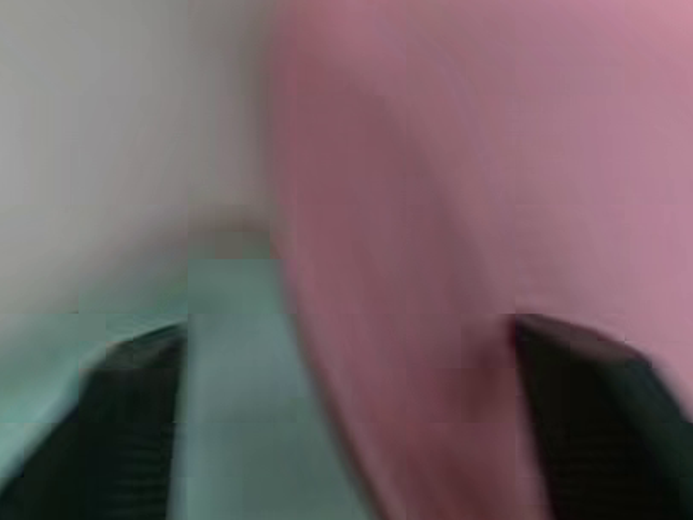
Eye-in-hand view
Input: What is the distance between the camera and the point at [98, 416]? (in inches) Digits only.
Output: 2.7
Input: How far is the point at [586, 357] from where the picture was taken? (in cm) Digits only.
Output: 8.3
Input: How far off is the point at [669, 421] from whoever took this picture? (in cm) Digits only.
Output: 7.2
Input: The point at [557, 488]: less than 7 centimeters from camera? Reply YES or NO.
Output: NO.
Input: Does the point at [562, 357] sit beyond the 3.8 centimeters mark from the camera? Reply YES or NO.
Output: YES.
